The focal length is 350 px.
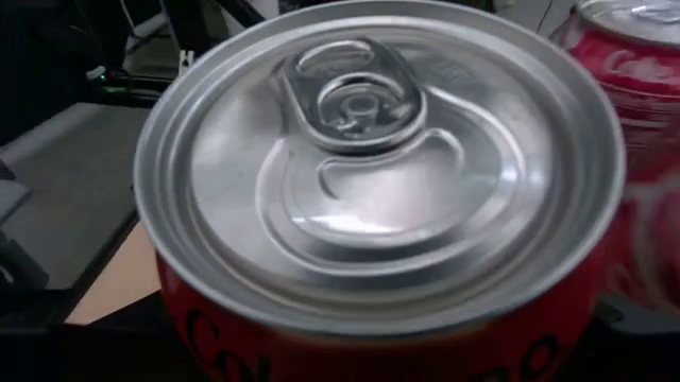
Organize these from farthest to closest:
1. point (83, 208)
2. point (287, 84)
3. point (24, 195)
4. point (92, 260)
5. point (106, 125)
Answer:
point (106, 125) → point (83, 208) → point (24, 195) → point (92, 260) → point (287, 84)

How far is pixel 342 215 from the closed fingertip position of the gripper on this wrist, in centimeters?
4.1

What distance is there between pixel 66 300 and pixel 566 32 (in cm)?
45.2

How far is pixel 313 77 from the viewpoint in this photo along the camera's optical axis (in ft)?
0.298

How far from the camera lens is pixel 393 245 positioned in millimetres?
68

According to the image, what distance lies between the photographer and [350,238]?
0.069 m

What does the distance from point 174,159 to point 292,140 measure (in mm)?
28

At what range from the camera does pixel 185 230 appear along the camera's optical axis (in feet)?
0.232

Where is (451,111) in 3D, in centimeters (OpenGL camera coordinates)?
(2.8, 2.0, -8.4)

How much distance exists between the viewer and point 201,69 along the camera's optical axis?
0.093 metres

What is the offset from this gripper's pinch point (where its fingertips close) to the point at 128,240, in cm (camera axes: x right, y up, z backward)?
(-25.0, -3.6, -28.0)

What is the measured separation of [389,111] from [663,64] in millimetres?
102

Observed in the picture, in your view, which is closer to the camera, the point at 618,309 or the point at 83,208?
the point at 618,309

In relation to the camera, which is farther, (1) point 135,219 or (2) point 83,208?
(2) point 83,208

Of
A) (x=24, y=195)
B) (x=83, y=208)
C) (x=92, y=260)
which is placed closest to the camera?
(x=92, y=260)

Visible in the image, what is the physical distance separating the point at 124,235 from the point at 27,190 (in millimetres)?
321

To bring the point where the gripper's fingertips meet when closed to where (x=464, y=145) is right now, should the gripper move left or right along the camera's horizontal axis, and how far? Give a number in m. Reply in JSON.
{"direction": "right", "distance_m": 0.018}

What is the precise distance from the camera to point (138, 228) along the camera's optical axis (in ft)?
1.312

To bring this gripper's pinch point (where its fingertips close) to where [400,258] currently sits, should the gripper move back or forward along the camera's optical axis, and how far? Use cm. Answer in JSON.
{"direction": "back", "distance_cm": 4.2}

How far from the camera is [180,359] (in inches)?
2.40

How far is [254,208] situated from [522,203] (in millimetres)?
56

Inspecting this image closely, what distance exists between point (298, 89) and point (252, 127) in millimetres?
16

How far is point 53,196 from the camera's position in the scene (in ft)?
5.124

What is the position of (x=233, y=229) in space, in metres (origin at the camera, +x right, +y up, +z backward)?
(-0.022, -0.008, -0.072)

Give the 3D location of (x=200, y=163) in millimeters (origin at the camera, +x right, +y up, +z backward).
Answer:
(-32, 7, -80)

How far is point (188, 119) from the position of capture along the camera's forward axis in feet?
0.281

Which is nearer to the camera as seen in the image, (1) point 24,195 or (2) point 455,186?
(2) point 455,186
